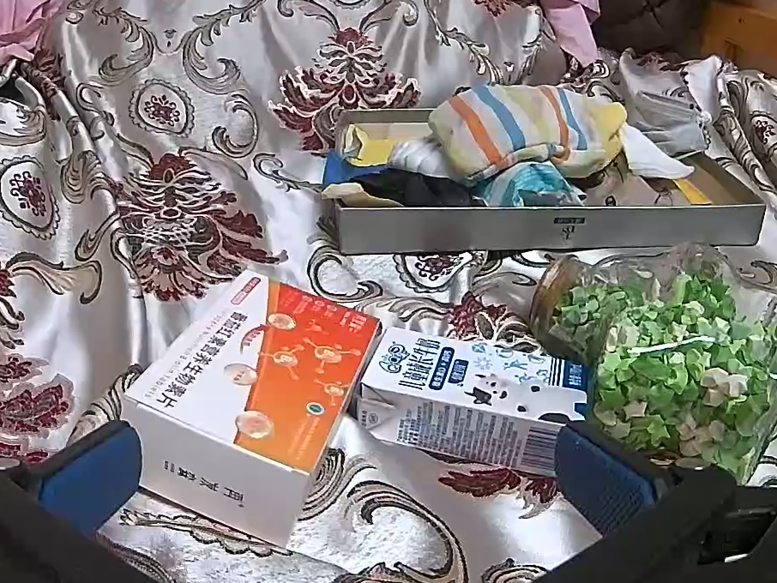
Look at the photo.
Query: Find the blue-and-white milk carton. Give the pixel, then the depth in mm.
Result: <470, 398>, 291 millimetres
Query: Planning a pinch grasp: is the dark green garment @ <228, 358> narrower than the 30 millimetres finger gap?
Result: I can't tell, because I don't see any dark green garment.
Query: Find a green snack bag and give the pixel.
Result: I don't see a green snack bag.
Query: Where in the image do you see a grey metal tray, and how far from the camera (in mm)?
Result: <547, 228>, 437 millimetres
